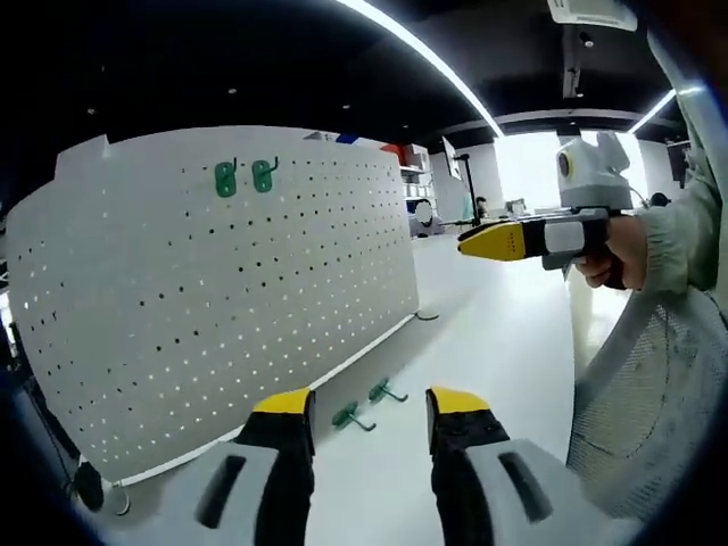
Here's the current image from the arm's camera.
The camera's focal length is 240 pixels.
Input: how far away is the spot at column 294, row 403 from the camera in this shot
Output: 87 millimeters
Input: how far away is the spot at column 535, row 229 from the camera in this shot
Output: 136 millimeters
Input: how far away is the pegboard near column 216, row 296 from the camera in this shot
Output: 233 millimeters
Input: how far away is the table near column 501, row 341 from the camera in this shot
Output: 366 millimeters
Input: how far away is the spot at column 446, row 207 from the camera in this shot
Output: 5048 millimeters
